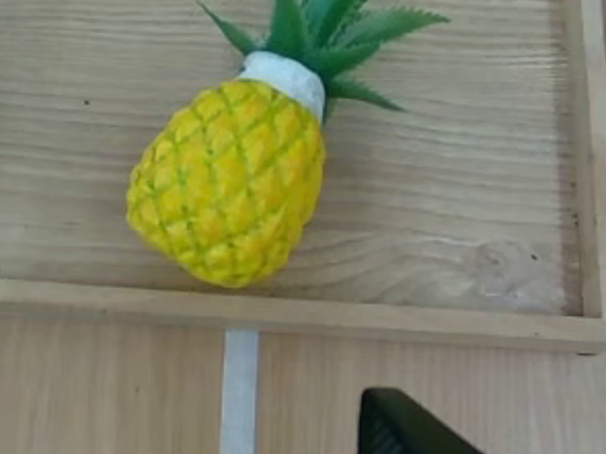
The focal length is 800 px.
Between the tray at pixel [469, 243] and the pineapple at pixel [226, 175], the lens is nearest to the pineapple.
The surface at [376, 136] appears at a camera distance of 30.4 cm.
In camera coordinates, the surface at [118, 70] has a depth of 30.2 cm.
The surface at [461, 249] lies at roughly 29.6 cm from the camera.
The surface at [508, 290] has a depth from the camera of 29.3 cm.
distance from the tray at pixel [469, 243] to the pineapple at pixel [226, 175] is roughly 10.5 cm
